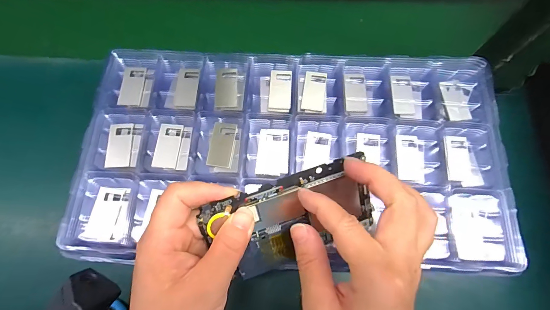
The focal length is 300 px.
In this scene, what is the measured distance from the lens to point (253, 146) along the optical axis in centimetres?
28.5

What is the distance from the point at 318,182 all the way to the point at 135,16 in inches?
20.03

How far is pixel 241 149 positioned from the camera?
0.926 ft

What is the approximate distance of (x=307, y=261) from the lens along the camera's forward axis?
190mm

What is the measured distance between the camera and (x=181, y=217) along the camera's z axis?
7.47 inches

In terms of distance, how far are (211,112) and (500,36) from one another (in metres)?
0.325

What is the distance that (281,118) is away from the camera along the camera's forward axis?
296 millimetres

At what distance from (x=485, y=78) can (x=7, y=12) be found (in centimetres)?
74.9

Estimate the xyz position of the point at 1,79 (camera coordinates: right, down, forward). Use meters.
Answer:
(-0.347, -0.096, 0.382)

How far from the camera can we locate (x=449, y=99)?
0.303 meters

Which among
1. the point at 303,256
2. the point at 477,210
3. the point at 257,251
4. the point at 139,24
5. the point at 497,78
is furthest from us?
the point at 139,24

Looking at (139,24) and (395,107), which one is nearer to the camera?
(395,107)

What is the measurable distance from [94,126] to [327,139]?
22.1 cm

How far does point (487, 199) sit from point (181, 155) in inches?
11.19

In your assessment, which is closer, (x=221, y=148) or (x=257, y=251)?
(x=257, y=251)

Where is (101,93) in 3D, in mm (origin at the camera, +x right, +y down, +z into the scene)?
(-171, -60, 297)

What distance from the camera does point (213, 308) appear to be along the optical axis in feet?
0.597

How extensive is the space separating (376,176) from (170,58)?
0.243 metres

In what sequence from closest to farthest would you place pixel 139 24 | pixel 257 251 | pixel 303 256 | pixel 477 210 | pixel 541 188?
pixel 303 256 < pixel 257 251 < pixel 477 210 < pixel 541 188 < pixel 139 24

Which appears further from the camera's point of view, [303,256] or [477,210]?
[477,210]

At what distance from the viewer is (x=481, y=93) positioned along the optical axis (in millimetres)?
300

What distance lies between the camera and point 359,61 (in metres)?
0.312

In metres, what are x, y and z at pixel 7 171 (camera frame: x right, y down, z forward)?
(-0.351, 0.022, 0.395)
